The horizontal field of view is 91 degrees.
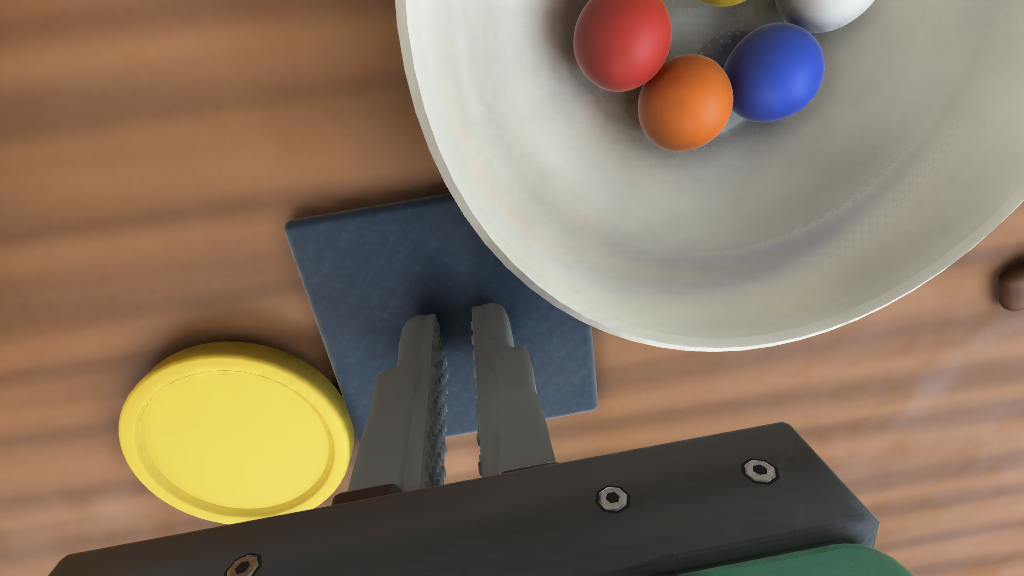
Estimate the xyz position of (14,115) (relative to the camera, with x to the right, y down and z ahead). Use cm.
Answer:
(-13.3, -4.6, 13.4)

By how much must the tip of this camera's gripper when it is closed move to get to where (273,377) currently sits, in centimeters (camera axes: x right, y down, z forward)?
(-6.0, 1.3, -0.2)

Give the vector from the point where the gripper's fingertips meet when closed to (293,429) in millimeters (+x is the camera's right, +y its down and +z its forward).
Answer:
(-58, 33, 9)

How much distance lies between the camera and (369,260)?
154 mm

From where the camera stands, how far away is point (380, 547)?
0.219 ft

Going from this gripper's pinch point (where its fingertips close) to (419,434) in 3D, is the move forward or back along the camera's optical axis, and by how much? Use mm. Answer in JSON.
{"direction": "back", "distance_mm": 57}

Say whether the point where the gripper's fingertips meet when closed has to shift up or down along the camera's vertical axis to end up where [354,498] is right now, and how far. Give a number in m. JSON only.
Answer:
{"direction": "down", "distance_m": 0.021}

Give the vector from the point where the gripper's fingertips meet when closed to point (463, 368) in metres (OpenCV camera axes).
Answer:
(0.000, 0.012, 0.010)

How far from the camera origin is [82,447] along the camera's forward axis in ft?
0.584

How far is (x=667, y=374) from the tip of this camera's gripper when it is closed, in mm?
83

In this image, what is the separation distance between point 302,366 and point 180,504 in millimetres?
71

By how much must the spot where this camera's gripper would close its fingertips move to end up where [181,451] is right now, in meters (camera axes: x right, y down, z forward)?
(-0.096, 0.040, 0.009)

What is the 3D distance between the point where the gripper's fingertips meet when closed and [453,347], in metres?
0.008

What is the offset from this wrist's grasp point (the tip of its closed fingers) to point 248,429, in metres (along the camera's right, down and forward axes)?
(-0.073, 0.033, 0.008)

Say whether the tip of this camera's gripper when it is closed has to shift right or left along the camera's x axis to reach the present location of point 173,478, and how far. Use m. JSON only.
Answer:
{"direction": "left", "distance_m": 0.102}

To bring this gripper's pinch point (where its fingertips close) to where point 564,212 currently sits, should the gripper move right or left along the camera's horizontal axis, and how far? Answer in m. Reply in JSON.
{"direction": "right", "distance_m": 0.032}

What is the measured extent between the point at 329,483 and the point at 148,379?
0.224ft

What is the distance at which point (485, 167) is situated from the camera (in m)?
0.113

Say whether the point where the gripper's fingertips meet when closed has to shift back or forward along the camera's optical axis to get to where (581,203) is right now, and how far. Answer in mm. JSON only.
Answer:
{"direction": "back", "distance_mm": 22}

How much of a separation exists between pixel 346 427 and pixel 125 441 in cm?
7.1
